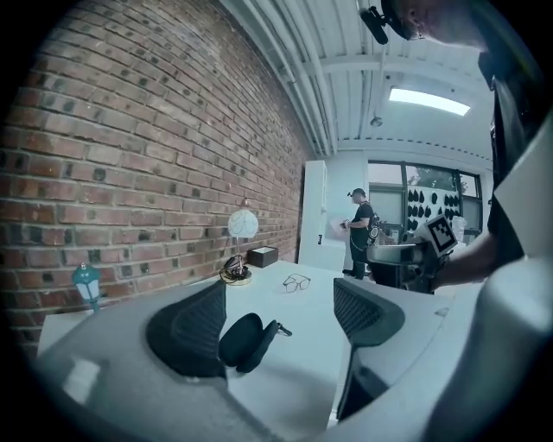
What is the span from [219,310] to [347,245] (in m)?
2.821

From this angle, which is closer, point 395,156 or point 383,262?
point 383,262

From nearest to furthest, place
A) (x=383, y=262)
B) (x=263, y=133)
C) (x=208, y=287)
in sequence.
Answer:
(x=208, y=287) → (x=383, y=262) → (x=263, y=133)

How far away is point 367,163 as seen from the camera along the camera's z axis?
240.5cm

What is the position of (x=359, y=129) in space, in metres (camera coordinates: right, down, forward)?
(1.616, -1.734, 2.093)

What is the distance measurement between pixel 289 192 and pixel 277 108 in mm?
908

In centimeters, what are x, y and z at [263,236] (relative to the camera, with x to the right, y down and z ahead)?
(-12.4, 17.7, 102.8)

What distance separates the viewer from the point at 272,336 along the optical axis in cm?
25.7

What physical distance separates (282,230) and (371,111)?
2443 millimetres

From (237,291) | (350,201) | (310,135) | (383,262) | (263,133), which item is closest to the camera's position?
(383,262)

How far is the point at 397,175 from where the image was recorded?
7.671 feet

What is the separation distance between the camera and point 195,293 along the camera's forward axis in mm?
61

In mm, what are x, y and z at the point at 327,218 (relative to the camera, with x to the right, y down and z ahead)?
(988, 81, 2612)

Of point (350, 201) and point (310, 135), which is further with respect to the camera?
point (350, 201)

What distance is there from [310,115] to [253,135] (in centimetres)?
131.1

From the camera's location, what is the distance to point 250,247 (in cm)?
87.1

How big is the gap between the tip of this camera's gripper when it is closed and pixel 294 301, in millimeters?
462

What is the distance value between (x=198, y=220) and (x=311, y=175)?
5.193ft

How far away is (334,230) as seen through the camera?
2541 millimetres

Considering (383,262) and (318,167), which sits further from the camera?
(318,167)

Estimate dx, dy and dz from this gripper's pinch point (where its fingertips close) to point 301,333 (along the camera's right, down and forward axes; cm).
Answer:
(5.5, 29.3, 18.8)

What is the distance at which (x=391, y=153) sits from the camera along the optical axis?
86.08 inches

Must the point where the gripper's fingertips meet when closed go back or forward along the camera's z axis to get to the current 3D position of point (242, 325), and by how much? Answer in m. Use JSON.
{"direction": "forward", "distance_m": 0.147}

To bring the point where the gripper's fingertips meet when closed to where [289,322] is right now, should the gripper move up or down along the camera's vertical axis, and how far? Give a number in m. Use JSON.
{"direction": "down", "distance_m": 0.290}

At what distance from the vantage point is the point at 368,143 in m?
2.323

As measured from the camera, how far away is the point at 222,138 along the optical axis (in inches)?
23.16

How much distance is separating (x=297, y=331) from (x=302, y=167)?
1.930m
